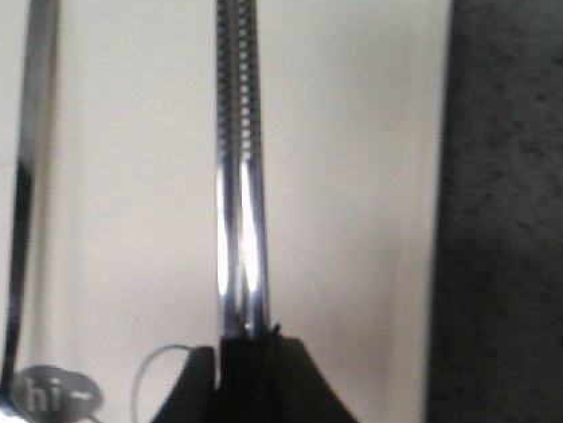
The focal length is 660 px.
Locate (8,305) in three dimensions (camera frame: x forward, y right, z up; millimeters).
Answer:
(213, -90, -31)

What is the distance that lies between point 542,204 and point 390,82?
0.188ft

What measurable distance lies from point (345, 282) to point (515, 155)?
2.47 inches

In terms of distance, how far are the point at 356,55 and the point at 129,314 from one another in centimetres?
10.9

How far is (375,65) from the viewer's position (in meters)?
0.208

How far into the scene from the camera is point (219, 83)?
11.2 cm

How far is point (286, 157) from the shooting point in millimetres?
209

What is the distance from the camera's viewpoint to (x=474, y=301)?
200mm

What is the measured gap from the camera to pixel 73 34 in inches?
8.63

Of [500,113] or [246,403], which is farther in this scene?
[500,113]

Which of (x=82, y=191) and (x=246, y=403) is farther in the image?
(x=82, y=191)

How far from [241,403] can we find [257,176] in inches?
1.48

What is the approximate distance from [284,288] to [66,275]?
0.072m

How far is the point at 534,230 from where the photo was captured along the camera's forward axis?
0.200 m

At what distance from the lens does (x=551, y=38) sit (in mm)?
205

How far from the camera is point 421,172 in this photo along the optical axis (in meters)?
0.196

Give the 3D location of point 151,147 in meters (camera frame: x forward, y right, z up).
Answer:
(0.214, -0.043, 0.021)

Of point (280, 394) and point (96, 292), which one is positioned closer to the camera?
point (280, 394)

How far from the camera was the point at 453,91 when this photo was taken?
8.13 inches

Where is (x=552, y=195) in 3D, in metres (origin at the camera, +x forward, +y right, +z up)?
(0.201, 0.079, 0.005)
